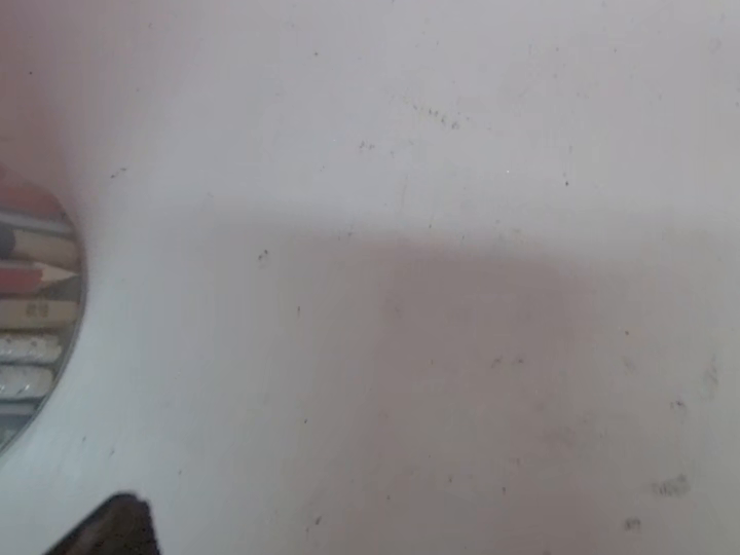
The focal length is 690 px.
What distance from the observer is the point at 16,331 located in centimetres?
18.1

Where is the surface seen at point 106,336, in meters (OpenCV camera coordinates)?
(-0.067, 0.012, 0.200)

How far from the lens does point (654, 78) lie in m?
0.177

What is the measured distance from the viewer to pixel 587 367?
0.164 meters

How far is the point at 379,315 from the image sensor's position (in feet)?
0.595

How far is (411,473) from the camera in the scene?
0.556 ft

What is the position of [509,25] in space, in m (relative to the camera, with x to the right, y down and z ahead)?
(0.042, -0.070, 0.193)

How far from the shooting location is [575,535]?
157mm

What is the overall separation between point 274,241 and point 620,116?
99mm

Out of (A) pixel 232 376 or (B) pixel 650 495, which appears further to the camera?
(A) pixel 232 376

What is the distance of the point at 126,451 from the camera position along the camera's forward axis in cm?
19.0

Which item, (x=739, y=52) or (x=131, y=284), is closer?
(x=739, y=52)

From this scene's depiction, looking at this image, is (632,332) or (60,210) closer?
(632,332)

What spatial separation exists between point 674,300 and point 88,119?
0.578ft

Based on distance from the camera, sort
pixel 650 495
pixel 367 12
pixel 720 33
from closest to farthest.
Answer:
pixel 650 495 → pixel 720 33 → pixel 367 12

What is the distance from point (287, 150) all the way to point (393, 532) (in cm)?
9.7

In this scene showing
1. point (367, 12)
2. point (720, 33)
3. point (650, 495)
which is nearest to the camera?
point (650, 495)

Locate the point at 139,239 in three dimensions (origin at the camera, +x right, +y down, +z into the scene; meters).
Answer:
(-0.062, -0.012, 0.205)

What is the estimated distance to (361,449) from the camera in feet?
0.572

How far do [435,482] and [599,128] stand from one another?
0.093 m

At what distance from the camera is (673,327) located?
0.528 ft

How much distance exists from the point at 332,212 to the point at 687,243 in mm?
94

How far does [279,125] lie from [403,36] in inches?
1.75
